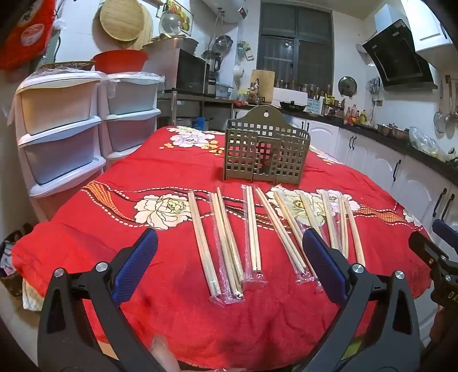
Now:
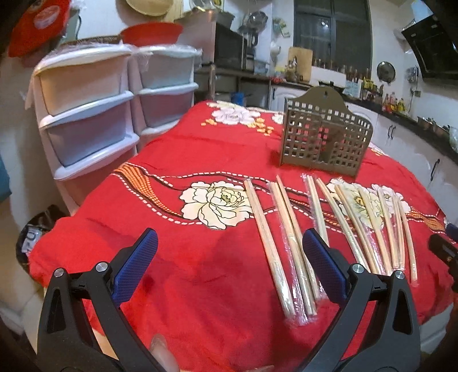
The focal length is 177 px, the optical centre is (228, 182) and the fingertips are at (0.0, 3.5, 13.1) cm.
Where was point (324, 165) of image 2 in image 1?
[265, 176]
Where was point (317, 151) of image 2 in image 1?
[257, 164]
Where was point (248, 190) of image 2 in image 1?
[190, 200]
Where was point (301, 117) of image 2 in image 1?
[238, 135]
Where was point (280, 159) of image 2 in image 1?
[223, 174]
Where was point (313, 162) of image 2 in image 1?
[254, 174]
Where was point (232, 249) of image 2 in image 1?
[171, 244]
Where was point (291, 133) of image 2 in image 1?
[232, 150]
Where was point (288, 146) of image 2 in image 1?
[230, 161]
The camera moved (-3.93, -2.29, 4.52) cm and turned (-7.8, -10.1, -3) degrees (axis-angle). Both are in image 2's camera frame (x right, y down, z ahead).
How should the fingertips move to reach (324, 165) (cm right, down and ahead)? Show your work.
In image 1: (265, 176)
Lens distortion: too large to triangulate
Depth by eye: about 30.2 cm
Right of the camera: about 18.4 cm
Down from the camera: about -3.3 cm
Offset = (right, down, depth) - fingertips = (18.4, -3.3, 30.2) - (0.0, 3.5, 13.1) = (18.4, -6.8, 17.1) cm
Between the fingers? no
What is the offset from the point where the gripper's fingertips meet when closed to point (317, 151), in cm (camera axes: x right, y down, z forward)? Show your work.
In image 1: (257, 164)
Lens distortion: too large to triangulate
Depth by eye: about 29.2 cm
Right of the camera: about 16.3 cm
Down from the camera: about -5.8 cm
Offset = (right, down, depth) - fingertips = (16.3, -5.8, 29.2) - (0.0, 3.5, 13.1) = (16.3, -9.3, 16.1) cm
Between the fingers? no
